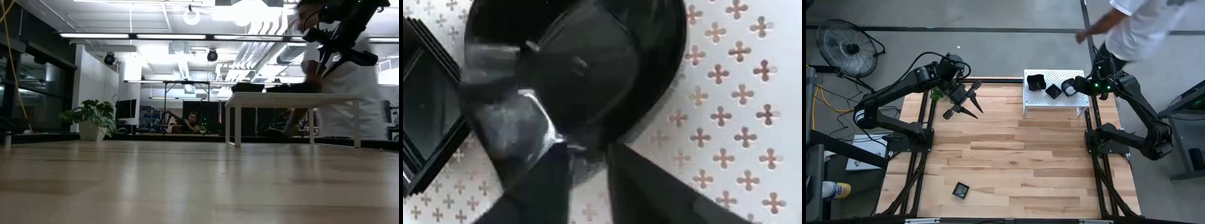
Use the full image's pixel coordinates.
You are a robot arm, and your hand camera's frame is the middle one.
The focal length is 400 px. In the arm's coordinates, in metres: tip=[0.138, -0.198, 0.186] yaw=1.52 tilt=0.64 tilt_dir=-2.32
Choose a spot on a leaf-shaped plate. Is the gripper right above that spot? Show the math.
Leaf-shaped plate: at (584, 41)
Going straight down, the gripper lands at: (654, 139)
Error right in the image: about -0.013 m
Error up in the image: about 0.035 m
Image right, in the arm's axes = (cos(yaw), sin(yaw)) = (cos(1.52), sin(1.52)) = (0.051, 0.999)
Image up, in the arm's axes = (-sin(yaw), cos(yaw)) = (-0.999, 0.051)
Move = error right * image right + error up * image up = -0.013 * (0.051, 0.999) + 0.035 * (-0.999, 0.051) = (-0.036, -0.011) m
New position = tip + move = (0.138, -0.198) + (-0.036, -0.011) = (0.102, -0.209) m
Distance to move = sqrt((-0.036)^2 + (-0.011)^2) = 0.038 m
Lined up (within 0.02 m)? 0.038 >= 0.02, so no
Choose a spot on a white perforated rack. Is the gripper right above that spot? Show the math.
White perforated rack: at (743, 151)
Going straight down, the gripper lands at: (654, 139)
Error right in the image: about 0.033 m
Error up in the image: about -0.003 m
Image right, in the arm's axes = (cos(yaw), sin(yaw)) = (cos(1.52), sin(1.52)) = (0.051, 0.999)
Image up, in the arm's axes = (-sin(yaw), cos(yaw)) = (-0.999, 0.051)
Move = error right * image right + error up * image up = 0.033 * (0.051, 0.999) + (-0.003) * (-0.999, 0.051) = (0.005, 0.033) m
New position = tip + move = (0.138, -0.198) + (0.005, 0.033) = (0.143, -0.165) m
Distance to move = sqrt(0.005^2 + 0.033^2) = 0.033 m
Lined up (within 0.02 m)? 0.033 >= 0.02, so no
